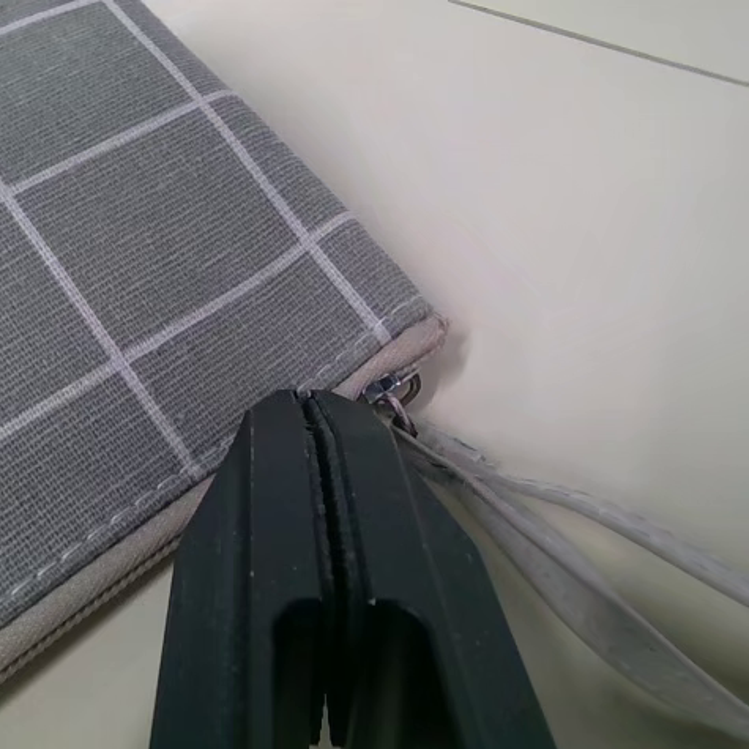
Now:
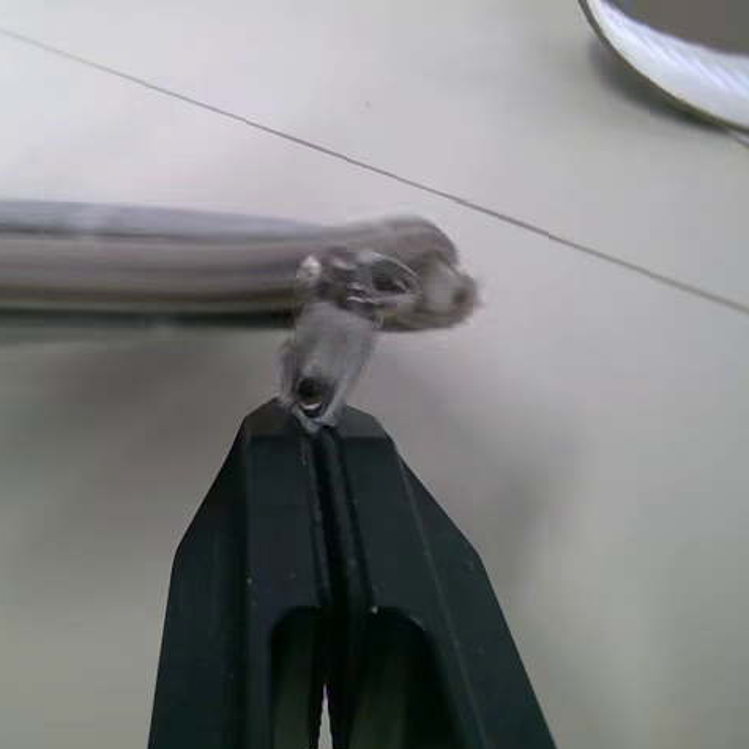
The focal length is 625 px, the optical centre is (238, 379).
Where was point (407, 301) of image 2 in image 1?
moved
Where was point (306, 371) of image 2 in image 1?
moved
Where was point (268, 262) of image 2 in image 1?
moved
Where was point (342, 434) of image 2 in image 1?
on the gripper
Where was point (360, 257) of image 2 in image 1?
moved
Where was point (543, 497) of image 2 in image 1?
out of view
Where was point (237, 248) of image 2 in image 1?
moved
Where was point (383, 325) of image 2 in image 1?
moved
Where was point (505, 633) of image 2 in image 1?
on the gripper
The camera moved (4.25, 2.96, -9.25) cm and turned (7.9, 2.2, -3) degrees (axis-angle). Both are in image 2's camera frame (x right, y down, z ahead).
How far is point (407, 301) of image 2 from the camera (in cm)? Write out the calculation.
Same point in image 1: it moved, so can't triangulate
Estimated depth ~ 8.7 cm
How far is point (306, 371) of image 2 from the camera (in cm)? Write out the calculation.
Same point in image 1: it moved, so can't triangulate
Estimated depth ~ 8.0 cm
